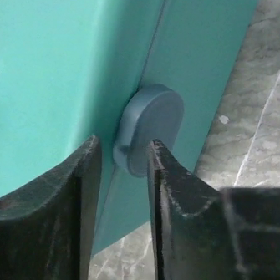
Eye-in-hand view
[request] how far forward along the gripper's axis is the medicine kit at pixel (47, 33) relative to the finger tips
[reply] Estimated 4.3 cm.
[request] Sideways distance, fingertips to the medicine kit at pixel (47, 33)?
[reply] From here, 3.9 cm left.
